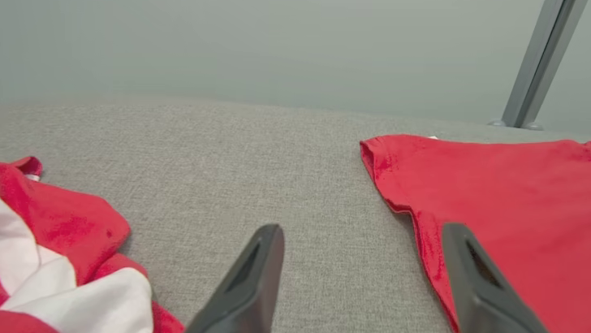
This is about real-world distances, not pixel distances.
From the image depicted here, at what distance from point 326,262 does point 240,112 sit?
216 millimetres

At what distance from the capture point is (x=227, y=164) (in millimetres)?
303

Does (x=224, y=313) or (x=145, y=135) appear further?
(x=145, y=135)

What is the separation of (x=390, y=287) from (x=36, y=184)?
7.80 inches

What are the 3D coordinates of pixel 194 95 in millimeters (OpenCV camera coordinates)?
(-162, -115, 704)

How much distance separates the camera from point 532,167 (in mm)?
294

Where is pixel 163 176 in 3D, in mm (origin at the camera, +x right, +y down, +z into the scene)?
(-87, 8, 290)

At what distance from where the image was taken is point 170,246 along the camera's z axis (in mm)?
233

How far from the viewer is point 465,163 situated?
29.6cm

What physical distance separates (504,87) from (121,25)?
60.5 centimetres

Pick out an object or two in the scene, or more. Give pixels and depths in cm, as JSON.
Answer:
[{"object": "grey post", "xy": [552, 19], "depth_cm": 56.0}]

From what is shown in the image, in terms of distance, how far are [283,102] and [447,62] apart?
0.907 ft

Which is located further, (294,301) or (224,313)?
(294,301)

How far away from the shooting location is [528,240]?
8.72 inches

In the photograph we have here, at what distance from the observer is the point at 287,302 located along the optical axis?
0.198 m

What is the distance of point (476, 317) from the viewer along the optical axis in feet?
0.237

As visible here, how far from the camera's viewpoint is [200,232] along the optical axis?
241 mm

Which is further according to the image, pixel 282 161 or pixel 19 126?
pixel 19 126
